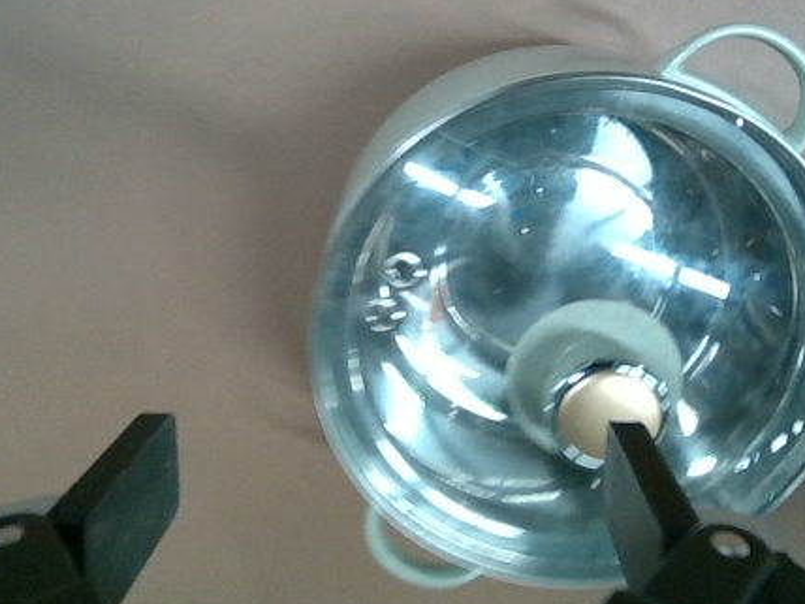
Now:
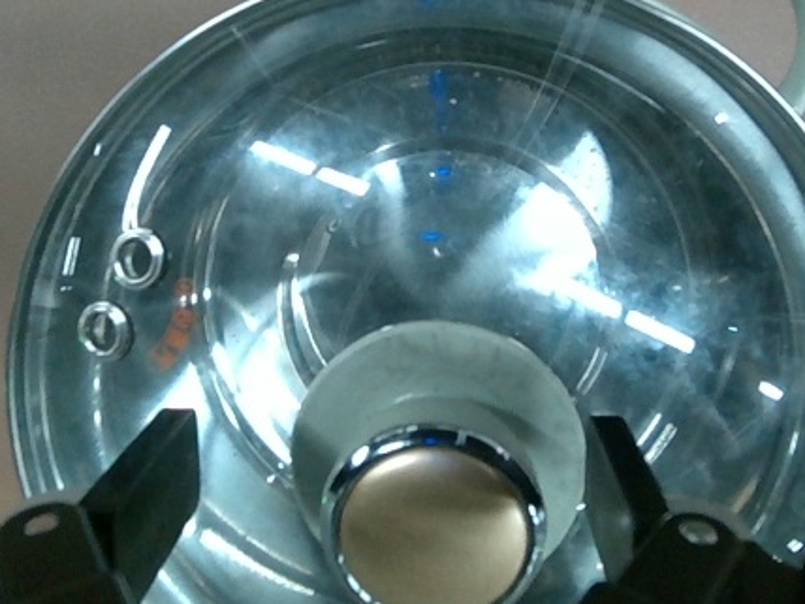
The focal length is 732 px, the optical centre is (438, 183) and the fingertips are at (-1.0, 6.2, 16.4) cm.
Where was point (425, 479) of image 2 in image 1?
[602, 391]
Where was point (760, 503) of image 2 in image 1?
[780, 392]
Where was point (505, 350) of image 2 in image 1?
[634, 314]
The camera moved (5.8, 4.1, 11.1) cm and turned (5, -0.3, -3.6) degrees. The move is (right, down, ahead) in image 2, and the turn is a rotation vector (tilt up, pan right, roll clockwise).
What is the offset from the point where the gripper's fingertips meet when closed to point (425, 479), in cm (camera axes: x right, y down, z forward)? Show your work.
Match in image 1: (602, 391)
Lens distortion: small
With the camera's turn undone = (602, 391) rotated by (-5, 0.3, 3.6) degrees = (595, 473)
Disparity in x = 595 − 425 = 170 px
Pixels from centre = 595 − 438 = 157 px
Depth = (focal length × move right − pixels from centre × move ahead) ÷ disparity = (732 × 5.8 − 157 × 11.1) ÷ 170 = (4245.6 − 1742.7) ÷ 170 = 2502.9 ÷ 170 = 14.7 cm
Right of the camera = (x − centre x) × depth ÷ focal length = (425 − 438) × 14.7 ÷ 732 = -0.3 cm
Down from the camera = (y − centre y) × depth ÷ focal length = (479 − 183) × 14.7 ÷ 732 = 5.9 cm
From the fingertips = (right, down, depth) − fingertips = (-0.3, 5.9, 14.7) − (-1.0, 6.2, 16.4) = (0.7, -0.3, -1.7) cm
Between the fingers? yes
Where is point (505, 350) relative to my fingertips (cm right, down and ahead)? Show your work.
Match in image 1: (634, 314)
Lens distortion: small
With the camera's turn undone = (634, 314) rotated by (-5, 0.3, 3.6) degrees = (631, 394)
Disparity in x = 631 − 505 = 126 px
Pixels from centre = 631 − 438 = 193 px
Depth = (focal length × move right − pixels from centre × move ahead) ÷ disparity = (732 × 5.8 − 193 × 11.1) ÷ 126 = (4245.6 − 2142.3) ÷ 126 = 2103.3 ÷ 126 = 16.7 cm
Right of the camera = (x − centre x) × depth ÷ focal length = (505 − 438) × 16.7 ÷ 732 = 1.5 cm
Down from the camera = (y − centre y) × depth ÷ focal length = (350 − 183) × 16.7 ÷ 732 = 3.8 cm
From the fingertips = (right, down, depth) − fingertips = (1.5, 3.8, 16.7) − (-1.0, 6.2, 16.4) = (2.5, -2.4, 0.3) cm
Between the fingers? no
